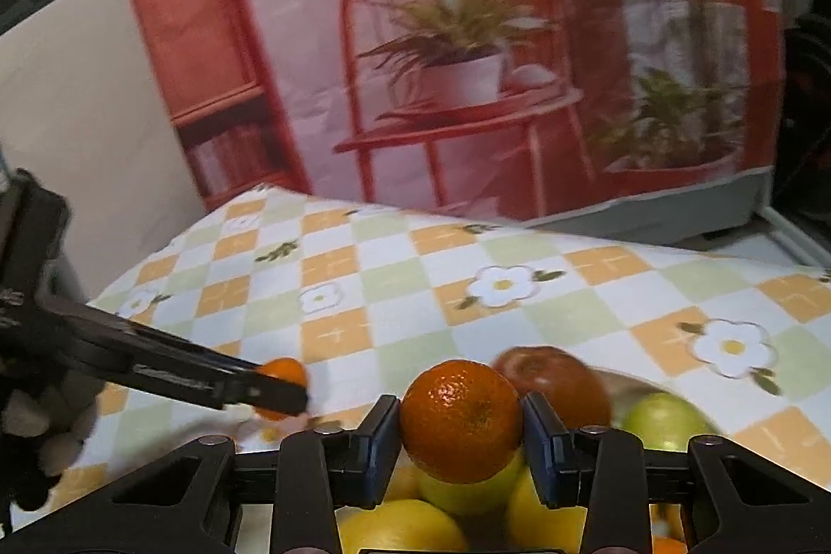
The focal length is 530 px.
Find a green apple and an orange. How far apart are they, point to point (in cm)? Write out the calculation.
Green apple: at (664, 422), depth ≈ 21.5 cm
Orange: at (460, 415), depth ≈ 12.9 cm
Difference in the image plane ≈ 9.3 cm
Depth difference = 21.5 - 12.9 = 8.6 cm
Total distance = sqrt(difference in the image plane^2 + depth difference^2) = sqrt(9.3^2 + 8.6^2) = 12.7 cm
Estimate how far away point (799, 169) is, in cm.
109.1
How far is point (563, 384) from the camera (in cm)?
23.3
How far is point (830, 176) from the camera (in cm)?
100.3
